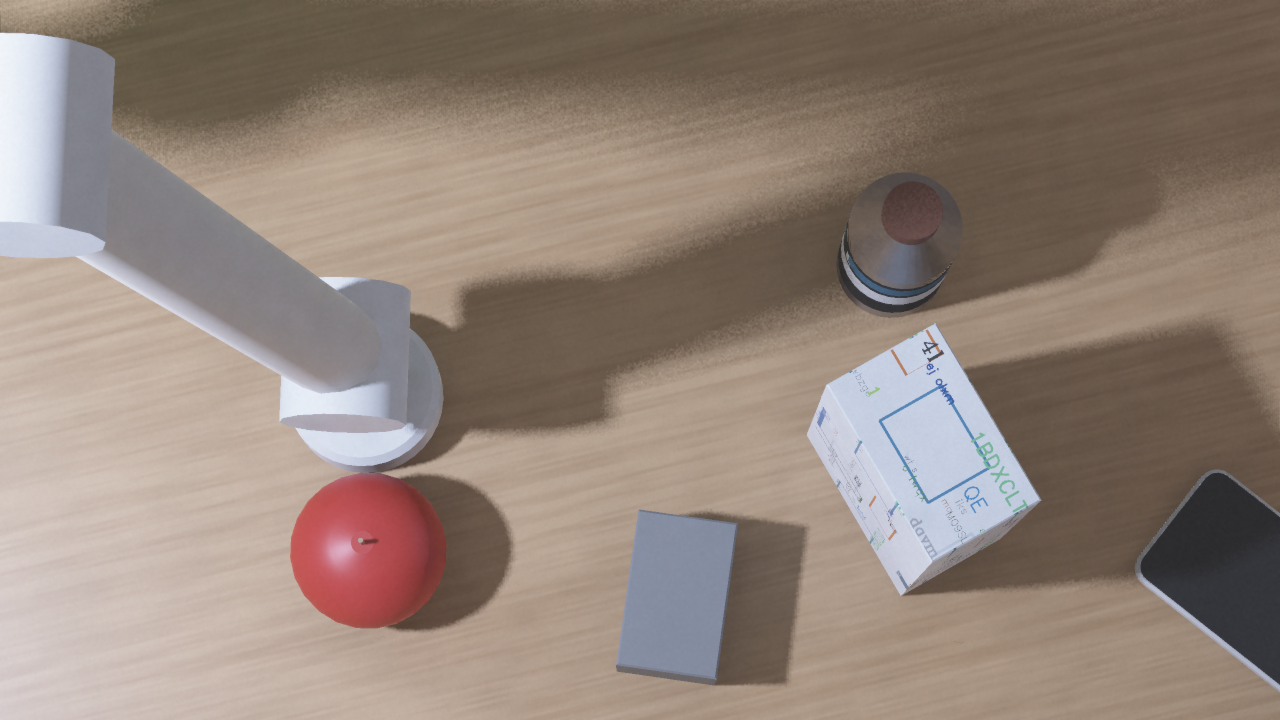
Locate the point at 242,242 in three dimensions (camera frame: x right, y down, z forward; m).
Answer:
(-0.166, -0.049, 1.266)

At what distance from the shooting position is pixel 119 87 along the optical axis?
5.458 feet

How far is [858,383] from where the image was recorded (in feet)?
4.817

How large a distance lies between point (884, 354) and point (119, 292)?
0.439 m

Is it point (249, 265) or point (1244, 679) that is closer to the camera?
point (249, 265)

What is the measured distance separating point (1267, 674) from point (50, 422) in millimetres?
664

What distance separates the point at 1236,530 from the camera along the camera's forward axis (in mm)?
1615

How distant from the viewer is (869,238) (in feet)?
5.060

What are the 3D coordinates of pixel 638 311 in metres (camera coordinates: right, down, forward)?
(-0.001, -0.026, 1.643)

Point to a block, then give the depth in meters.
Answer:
(676, 597), 1.567 meters

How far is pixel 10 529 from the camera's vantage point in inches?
63.83

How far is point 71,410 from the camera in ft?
5.356

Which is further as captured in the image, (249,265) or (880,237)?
(880,237)

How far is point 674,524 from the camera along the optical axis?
1.574 m

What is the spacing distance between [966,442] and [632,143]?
0.300 m

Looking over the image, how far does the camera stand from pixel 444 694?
1607mm

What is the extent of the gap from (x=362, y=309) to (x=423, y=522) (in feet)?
0.453
